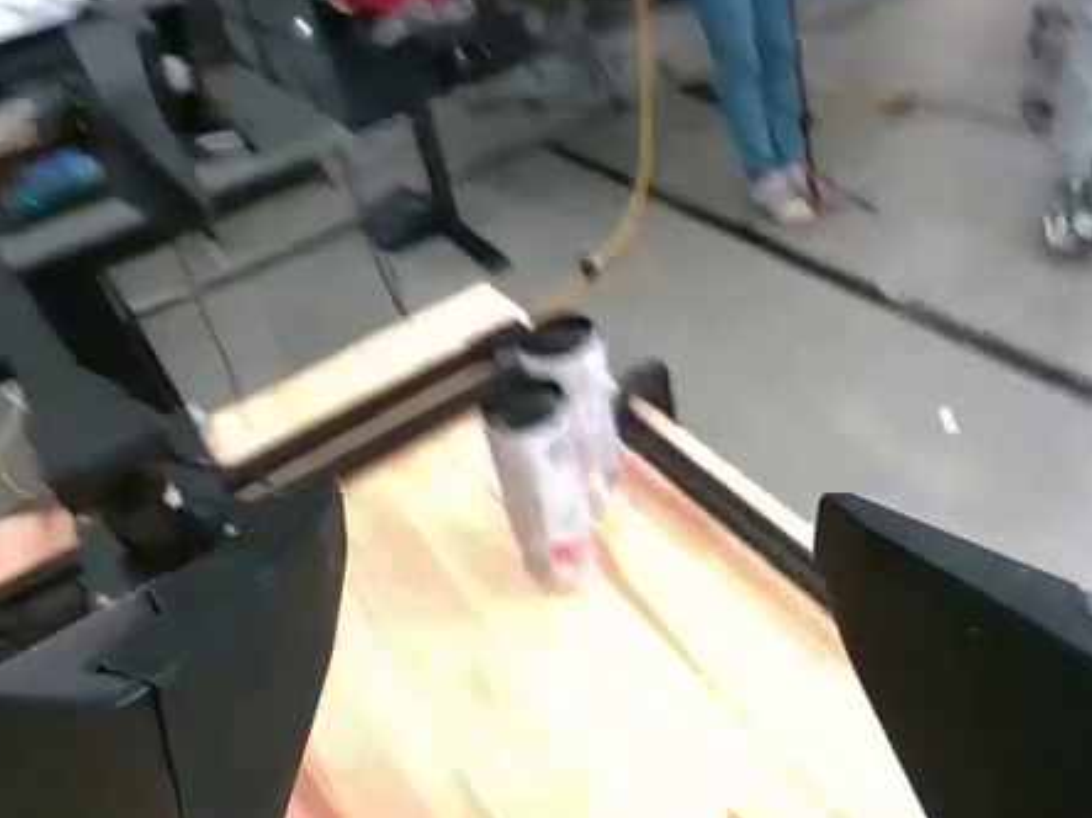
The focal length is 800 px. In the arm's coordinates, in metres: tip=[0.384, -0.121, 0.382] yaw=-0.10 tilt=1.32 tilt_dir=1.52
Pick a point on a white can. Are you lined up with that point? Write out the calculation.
White can: pixel (528, 420)
Spot straight below the gripper: below the picture
Gap right in the picture: about -0.053 m
Gap up in the picture: about 0.306 m
Picture right, in the arm's axes = (cos(yaw), sin(yaw)) = (cos(-0.10), sin(-0.10)) = (0.995, -0.100)
Picture up, in the arm's axes = (-sin(yaw), cos(yaw)) = (0.100, 0.995)
Move = gap right * picture right + gap up * picture up = -0.053 * (0.995, -0.100) + 0.306 * (0.100, 0.995) = (-0.022, 0.310) m
Goal = tip + move = (0.384, -0.121) + (-0.022, 0.310) = (0.362, 0.189) m
Distance to move = sqrt((-0.022)^2 + 0.310^2) = 0.311 m
Lined up (within 0.02 m)? 0.311 >= 0.02, so no
